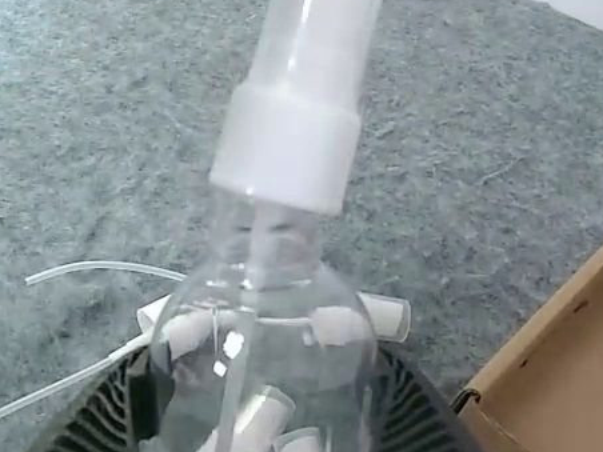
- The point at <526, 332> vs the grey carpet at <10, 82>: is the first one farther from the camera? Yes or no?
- No
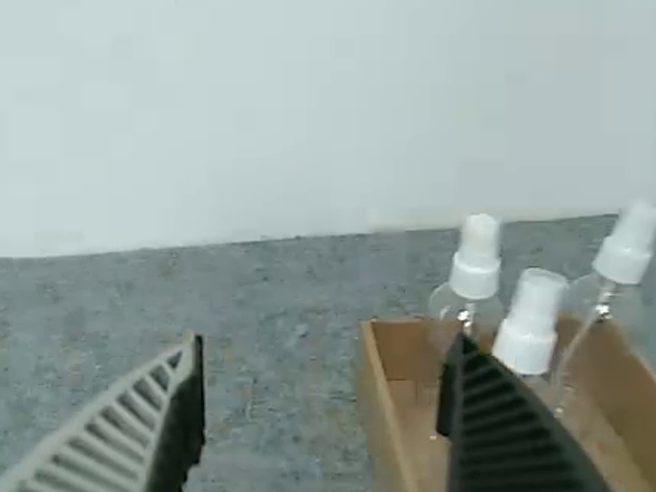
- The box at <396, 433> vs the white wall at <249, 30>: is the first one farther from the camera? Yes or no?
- No
